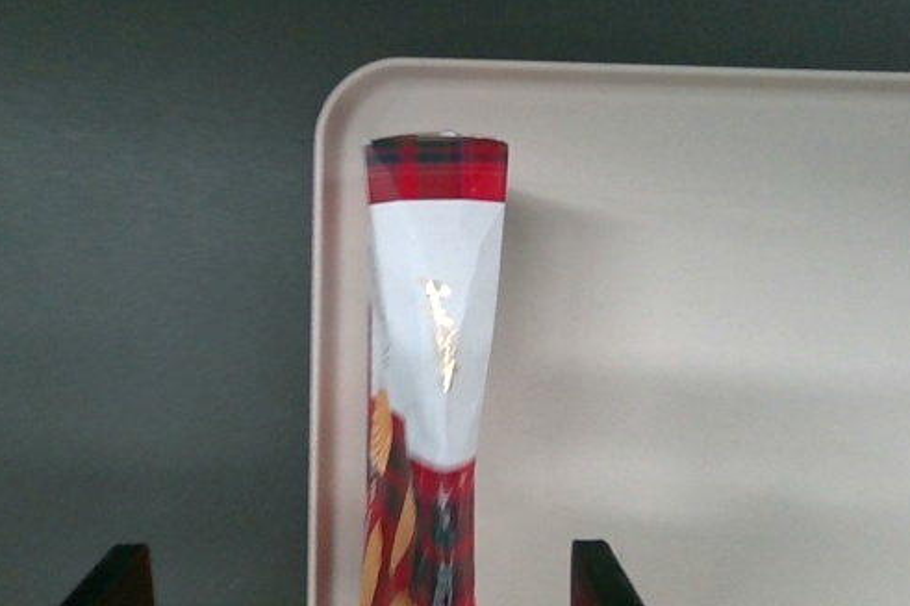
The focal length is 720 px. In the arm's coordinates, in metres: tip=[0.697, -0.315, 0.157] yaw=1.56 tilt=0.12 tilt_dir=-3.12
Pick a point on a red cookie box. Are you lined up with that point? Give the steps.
Red cookie box: pixel (434, 477)
Going straight down, the gripper lands at: (369, 487)
Offset right in the image ≈ 0.019 m
Offset up in the image ≈ 0.007 m
Image right, in the arm's axes = (cos(yaw), sin(yaw)) = (cos(1.56), sin(1.56)) = (0.011, 1.000)
Image up, in the arm's axes = (-sin(yaw), cos(yaw)) = (-1.000, 0.011)
Move = offset right · image right + offset up · image up = 0.019 · (0.011, 1.000) + 0.007 · (-1.000, 0.011) = (-0.007, 0.019) m
Target = tip + move = (0.697, -0.315) + (-0.007, 0.019) = (0.690, -0.296) m
Distance to move = √((-0.007)² + 0.019²) = 0.02025 m
Lined up (within 0.02 m)? 0.02025 ≥ 0.02, so no
